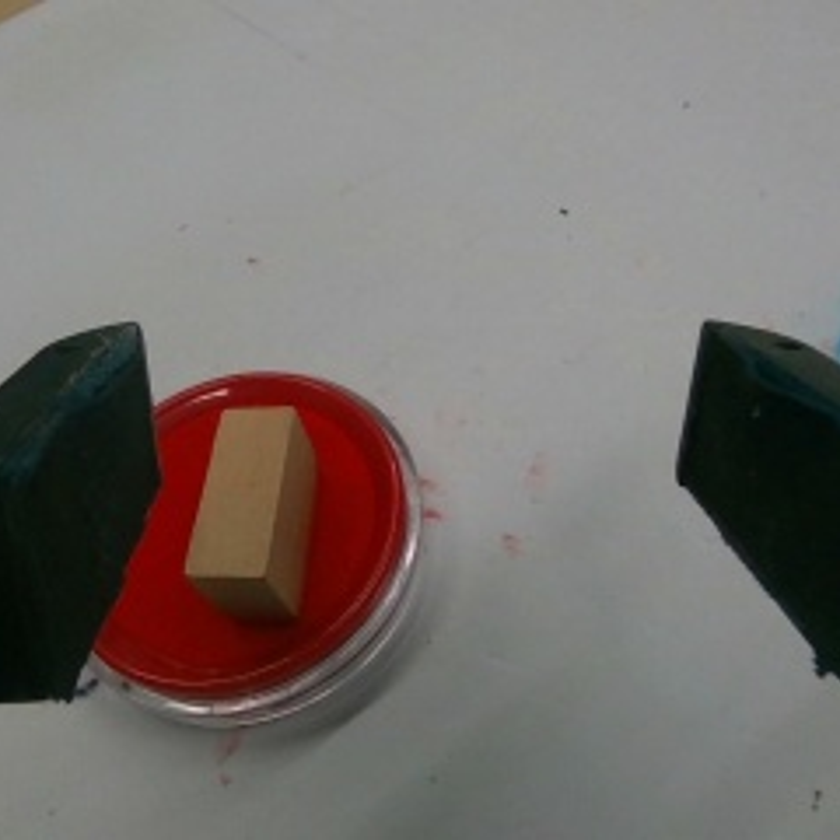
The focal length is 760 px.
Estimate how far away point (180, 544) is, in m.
0.161
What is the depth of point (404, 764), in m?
0.141
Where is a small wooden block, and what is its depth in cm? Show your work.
Location: (250, 533)
Edge pixels: (239, 618), (262, 412)
Size in the image = √((262 − 239)² + (618 − 412)²) = 207 px
True size ≈ 3.9 cm
Depth = focal length × true size ÷ size in the image = 760 × 3.9 ÷ 207 = 14.3 cm
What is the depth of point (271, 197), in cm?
24.2
